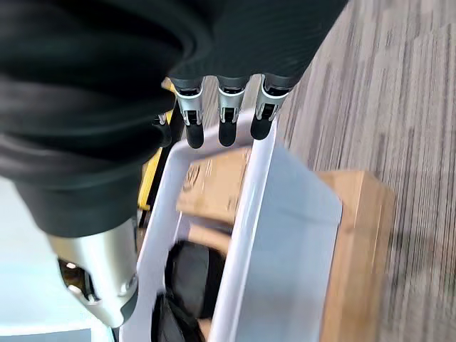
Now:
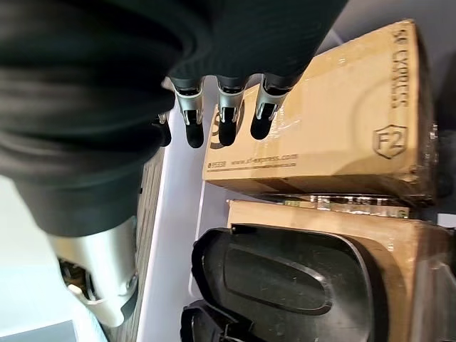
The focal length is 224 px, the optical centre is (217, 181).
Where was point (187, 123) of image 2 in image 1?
on the gripper
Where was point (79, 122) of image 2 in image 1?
on the gripper
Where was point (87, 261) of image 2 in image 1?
on the gripper
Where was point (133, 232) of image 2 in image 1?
on the gripper
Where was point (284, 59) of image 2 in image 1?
on the gripper
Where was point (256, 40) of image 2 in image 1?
on the gripper
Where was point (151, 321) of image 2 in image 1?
hidden
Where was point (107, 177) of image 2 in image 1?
on the gripper
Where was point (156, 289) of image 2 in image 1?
hidden
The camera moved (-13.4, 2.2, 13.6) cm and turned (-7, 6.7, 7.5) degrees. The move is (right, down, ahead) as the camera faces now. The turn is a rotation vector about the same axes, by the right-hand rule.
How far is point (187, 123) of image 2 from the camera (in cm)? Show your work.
Match in image 1: it moves with the camera, so can't triangulate
Depth by eye: about 16.2 cm
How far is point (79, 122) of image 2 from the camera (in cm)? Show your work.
Match in image 1: it moves with the camera, so can't triangulate
Depth by eye: about 5.2 cm
